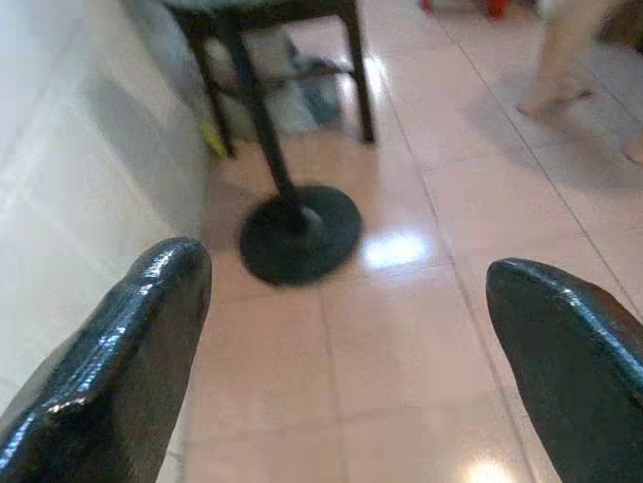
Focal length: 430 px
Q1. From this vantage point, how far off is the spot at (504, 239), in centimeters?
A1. 89.5 centimeters

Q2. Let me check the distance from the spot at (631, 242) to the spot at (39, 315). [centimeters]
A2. 101.4 centimeters

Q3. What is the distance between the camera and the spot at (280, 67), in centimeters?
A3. 104.8 centimeters

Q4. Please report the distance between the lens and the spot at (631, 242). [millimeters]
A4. 844 millimeters

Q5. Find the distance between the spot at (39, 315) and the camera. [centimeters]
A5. 48.6 centimeters

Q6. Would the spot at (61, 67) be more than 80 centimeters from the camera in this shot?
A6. no

